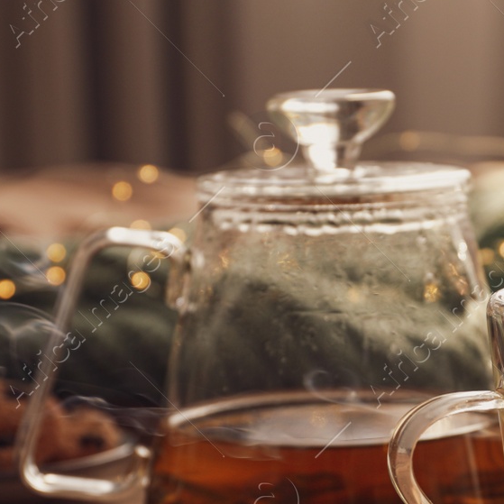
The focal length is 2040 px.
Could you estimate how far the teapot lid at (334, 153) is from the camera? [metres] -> 0.592 metres
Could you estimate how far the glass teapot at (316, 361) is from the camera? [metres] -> 0.576 metres
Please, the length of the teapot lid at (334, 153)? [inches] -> 2.9 inches
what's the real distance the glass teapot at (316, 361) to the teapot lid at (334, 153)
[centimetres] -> 6.2 centimetres
